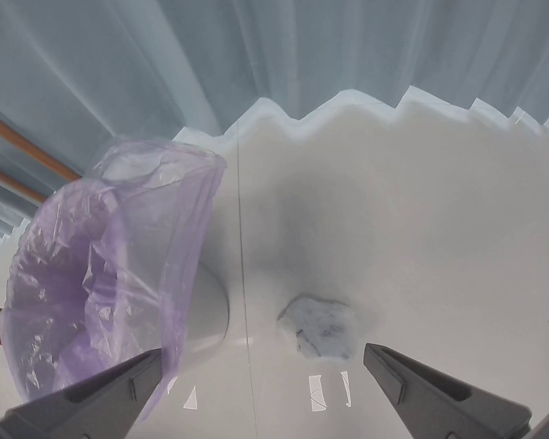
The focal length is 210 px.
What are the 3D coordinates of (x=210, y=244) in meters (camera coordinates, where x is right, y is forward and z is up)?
(-0.114, 0.361, -0.043)

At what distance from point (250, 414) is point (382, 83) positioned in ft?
2.131

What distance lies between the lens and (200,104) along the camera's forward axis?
372 mm

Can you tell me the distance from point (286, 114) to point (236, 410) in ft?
1.879

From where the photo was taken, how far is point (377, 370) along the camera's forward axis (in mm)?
74

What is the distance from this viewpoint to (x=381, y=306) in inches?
10.62

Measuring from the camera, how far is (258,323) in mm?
292

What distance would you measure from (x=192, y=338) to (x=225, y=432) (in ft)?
0.542

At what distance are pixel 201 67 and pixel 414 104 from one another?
457 millimetres

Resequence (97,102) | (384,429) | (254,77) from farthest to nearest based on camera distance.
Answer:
(254,77), (97,102), (384,429)

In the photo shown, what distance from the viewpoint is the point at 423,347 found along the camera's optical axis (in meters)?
0.232

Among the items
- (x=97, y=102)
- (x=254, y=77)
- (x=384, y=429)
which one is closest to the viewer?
(x=384, y=429)

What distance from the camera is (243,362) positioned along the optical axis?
269 millimetres

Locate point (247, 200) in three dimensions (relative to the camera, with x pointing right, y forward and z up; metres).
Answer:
(-0.050, 0.384, 0.035)

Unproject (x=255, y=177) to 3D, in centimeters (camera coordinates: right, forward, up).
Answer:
(-3.7, 40.2, 8.1)

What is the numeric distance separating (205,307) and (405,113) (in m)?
0.565

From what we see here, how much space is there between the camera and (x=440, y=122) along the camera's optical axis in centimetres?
38.5

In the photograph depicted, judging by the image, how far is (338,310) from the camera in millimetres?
272

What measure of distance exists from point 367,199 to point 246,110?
317 mm

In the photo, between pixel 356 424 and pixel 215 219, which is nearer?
pixel 356 424

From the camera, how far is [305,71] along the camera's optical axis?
0.334 metres

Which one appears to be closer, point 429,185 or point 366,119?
point 429,185

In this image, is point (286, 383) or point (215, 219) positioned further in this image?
point (215, 219)
